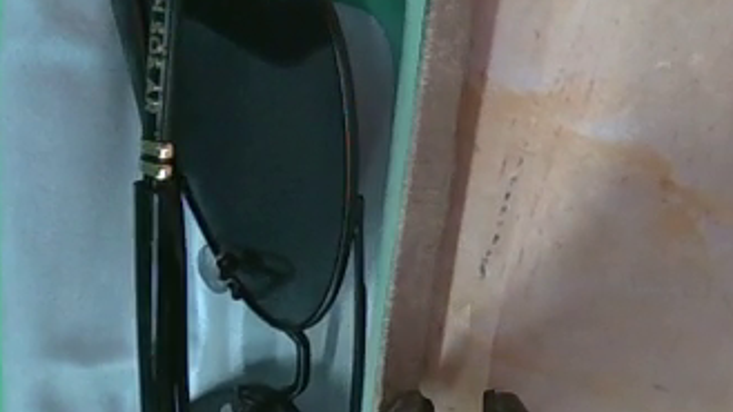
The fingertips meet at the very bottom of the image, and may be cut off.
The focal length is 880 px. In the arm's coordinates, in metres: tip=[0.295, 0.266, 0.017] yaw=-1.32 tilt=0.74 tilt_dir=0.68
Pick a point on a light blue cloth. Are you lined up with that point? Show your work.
Light blue cloth: pixel (70, 132)
Where the gripper would land if it went straight down: (471, 399)
Error right in the image ≈ -0.052 m
Error up in the image ≈ 0.046 m
Image right, in the arm's axes = (cos(yaw), sin(yaw)) = (cos(-1.32), sin(-1.32)) = (0.248, -0.969)
Image up, in the arm's axes = (-sin(yaw), cos(yaw)) = (0.969, 0.248)
Move = error right × image right + error up × image up = -0.052 × (0.248, -0.969) + 0.046 × (0.969, 0.248) = (0.032, 0.062) m
Target = tip + move = (0.295, 0.266) + (0.032, 0.062) = (0.327, 0.328) m
Length of the move = √(0.032² + 0.062²) = 0.070 m
Lined up (within 0.02 m)? 0.070 ≥ 0.02, so no
